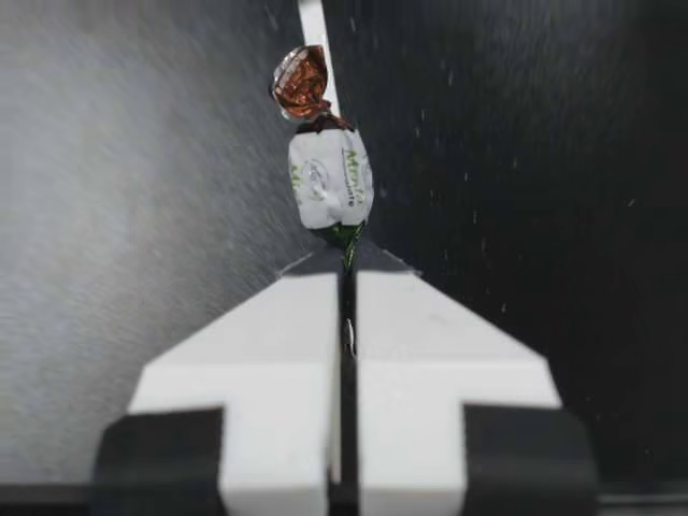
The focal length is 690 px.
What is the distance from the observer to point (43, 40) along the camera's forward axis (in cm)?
28.8

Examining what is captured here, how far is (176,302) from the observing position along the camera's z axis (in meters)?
0.288

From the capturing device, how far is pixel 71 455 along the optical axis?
0.295m

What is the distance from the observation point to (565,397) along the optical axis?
276 millimetres

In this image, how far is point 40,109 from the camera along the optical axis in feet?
0.953

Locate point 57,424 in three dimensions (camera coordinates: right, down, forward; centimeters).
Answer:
(-12.2, 6.8, 29.5)

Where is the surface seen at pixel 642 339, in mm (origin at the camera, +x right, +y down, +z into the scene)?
(119, 28, 270)

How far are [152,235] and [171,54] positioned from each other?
76 mm

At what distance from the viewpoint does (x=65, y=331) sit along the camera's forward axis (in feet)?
0.961

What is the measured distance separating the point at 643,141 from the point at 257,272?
162 millimetres

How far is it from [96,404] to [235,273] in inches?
3.29

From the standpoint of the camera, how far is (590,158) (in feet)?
0.884

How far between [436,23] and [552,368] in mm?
146

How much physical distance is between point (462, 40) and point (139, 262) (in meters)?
0.161

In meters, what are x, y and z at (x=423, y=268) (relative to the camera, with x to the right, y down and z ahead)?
(0.033, 0.000, 0.278)

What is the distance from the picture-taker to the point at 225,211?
28.4cm

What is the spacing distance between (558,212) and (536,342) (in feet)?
0.173

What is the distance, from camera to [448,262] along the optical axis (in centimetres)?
27.7
